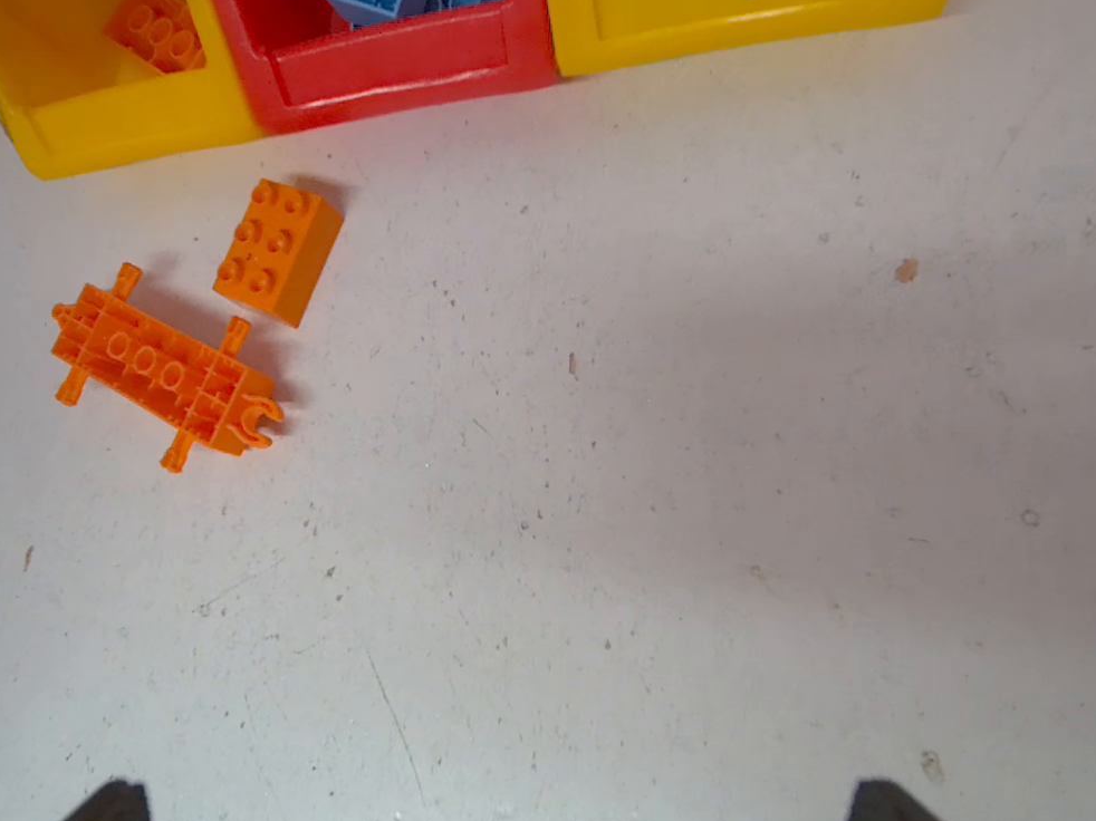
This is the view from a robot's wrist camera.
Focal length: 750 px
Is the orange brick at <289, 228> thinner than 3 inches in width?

yes

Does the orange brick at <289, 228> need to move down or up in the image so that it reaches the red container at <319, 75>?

up

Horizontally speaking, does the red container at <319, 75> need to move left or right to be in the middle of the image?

right

